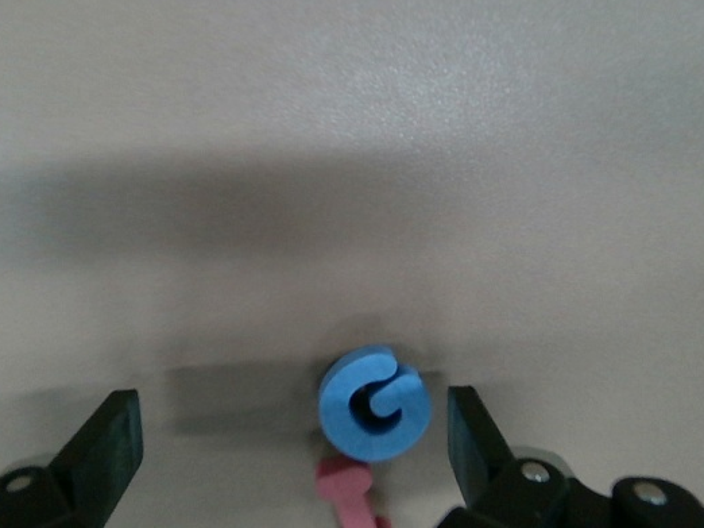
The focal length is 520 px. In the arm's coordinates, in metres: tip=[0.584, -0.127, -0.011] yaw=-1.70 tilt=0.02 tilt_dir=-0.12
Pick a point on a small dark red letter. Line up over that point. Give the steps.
Small dark red letter: at (347, 489)
Where the gripper would land: (295, 396)
Gap right in the picture ≈ 0.016 m
Gap up in the picture ≈ -0.025 m
Picture right, in the arm's axes = (cos(yaw), sin(yaw)) = (cos(-1.70), sin(-1.70)) = (-0.129, -0.992)
Picture up, in the arm's axes = (-sin(yaw), cos(yaw)) = (0.992, -0.129)
Move = gap right × picture right + gap up × picture up = 0.016 × (-0.129, -0.992) + (-0.025) × (0.992, -0.129) = (-0.027, -0.013) m
Goal = tip + move = (0.584, -0.127) + (-0.027, -0.013) = (0.557, -0.140) m
Distance to move = √((-0.027)² + (-0.013)²) = 0.030 m
Lined up before moving (within 0.02 m)? 0.030 ≥ 0.02, so no
